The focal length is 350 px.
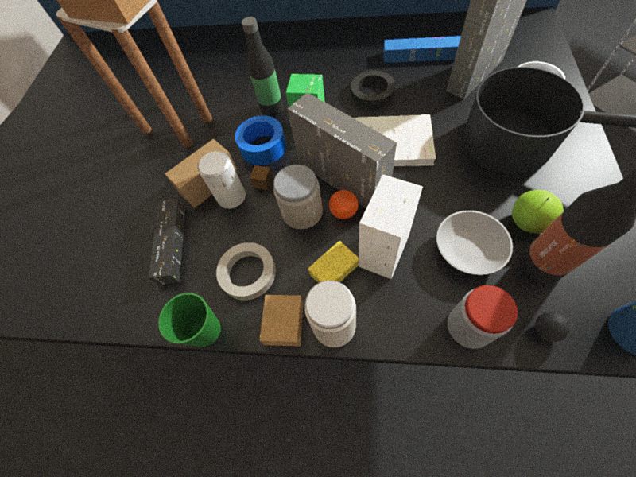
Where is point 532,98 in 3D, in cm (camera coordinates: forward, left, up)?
(79.2, -48.7, 31.7)

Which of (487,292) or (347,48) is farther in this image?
(347,48)

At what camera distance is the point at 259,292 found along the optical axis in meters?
0.67

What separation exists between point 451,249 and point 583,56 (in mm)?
1904

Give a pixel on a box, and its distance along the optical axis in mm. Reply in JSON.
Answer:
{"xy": [281, 320], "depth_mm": 617}

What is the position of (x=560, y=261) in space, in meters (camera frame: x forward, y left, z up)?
(0.569, -0.395, -0.038)

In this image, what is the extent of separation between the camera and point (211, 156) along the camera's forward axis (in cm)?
70.1

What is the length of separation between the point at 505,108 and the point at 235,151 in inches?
26.03

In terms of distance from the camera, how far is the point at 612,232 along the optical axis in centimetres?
47.4

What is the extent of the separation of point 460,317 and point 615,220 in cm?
24.0

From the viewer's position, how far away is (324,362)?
4.113ft

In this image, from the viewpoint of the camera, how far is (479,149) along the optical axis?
75.2 cm

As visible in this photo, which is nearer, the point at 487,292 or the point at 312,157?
the point at 487,292

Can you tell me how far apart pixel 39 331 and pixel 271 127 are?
2.130 feet

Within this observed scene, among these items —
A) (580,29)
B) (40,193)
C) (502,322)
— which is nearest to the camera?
(502,322)

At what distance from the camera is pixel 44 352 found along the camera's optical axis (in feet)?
4.50

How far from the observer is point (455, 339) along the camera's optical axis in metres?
0.60

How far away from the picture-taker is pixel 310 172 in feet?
2.19
